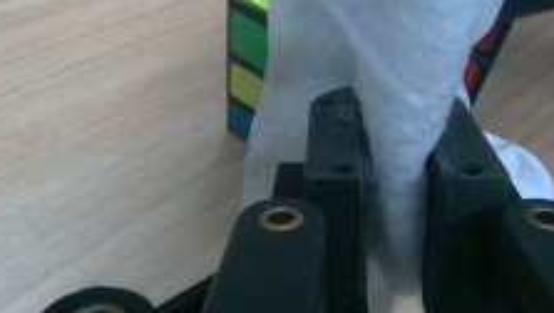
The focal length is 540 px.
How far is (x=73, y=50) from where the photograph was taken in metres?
0.170

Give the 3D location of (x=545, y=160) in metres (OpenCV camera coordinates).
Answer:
(0.087, 0.001, 0.166)

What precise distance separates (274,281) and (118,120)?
113 mm

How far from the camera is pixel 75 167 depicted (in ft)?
0.502

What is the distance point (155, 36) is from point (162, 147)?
4.1cm

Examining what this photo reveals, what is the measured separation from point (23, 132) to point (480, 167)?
13.0cm

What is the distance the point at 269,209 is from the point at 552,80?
15.2cm

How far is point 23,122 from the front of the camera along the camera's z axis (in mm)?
158

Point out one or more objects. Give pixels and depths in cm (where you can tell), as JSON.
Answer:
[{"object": "cube", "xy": [249, 53], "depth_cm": 13.5}, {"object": "wipe", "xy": [403, 6]}]

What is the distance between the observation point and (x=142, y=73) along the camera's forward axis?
0.553 feet

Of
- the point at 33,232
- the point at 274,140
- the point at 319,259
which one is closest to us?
the point at 319,259

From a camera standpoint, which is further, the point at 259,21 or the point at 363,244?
the point at 259,21

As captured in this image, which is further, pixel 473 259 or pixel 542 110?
pixel 542 110

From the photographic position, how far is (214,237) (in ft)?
0.484

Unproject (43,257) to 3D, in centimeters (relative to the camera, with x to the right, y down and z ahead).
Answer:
(-5.8, 2.5, 14.2)

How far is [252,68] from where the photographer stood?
138mm

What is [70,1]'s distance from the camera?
0.585 ft

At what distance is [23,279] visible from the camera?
14.0 cm
